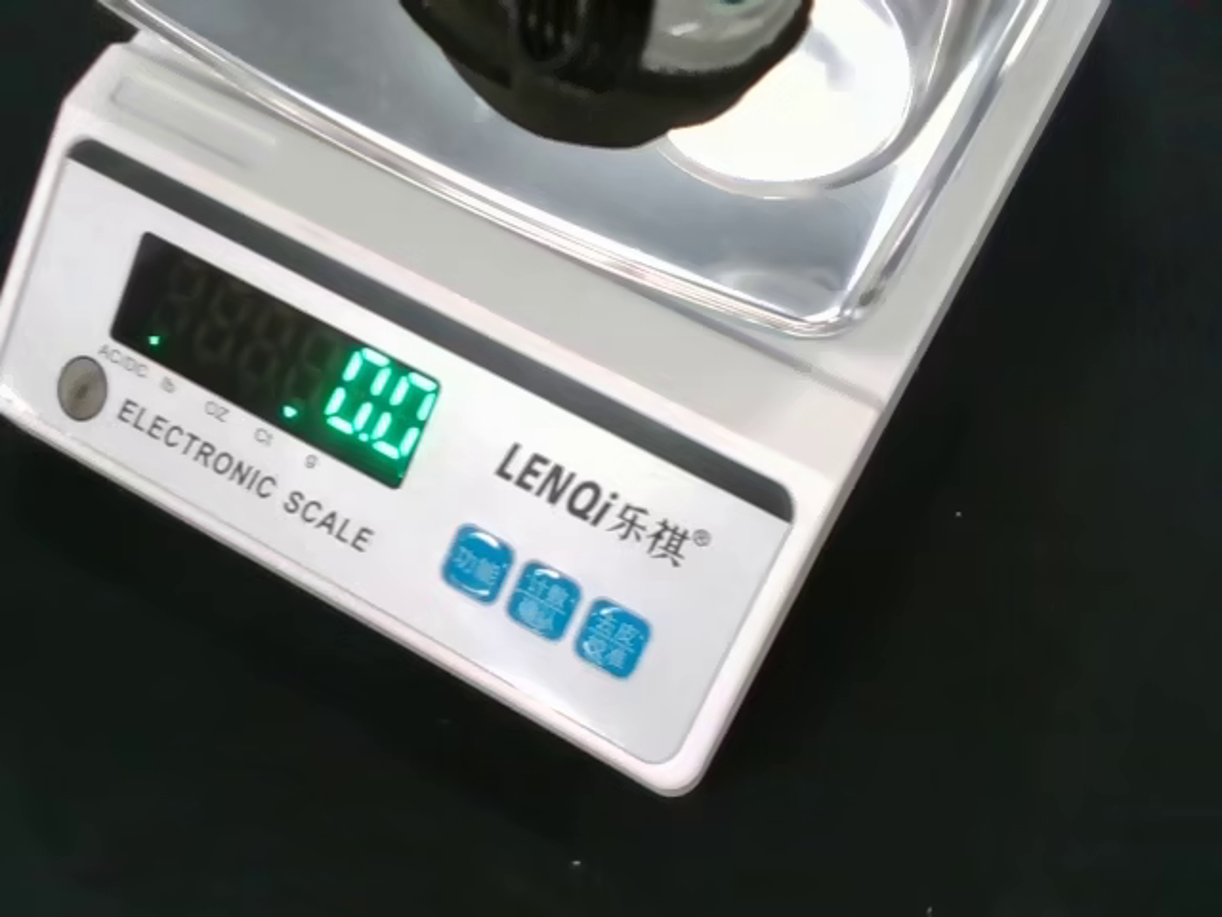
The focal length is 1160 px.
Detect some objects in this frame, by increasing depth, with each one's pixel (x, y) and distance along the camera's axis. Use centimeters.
- clear plastic tray: [795, 211]; 22.4 cm
- white electronic scale: [577, 432]; 23.3 cm

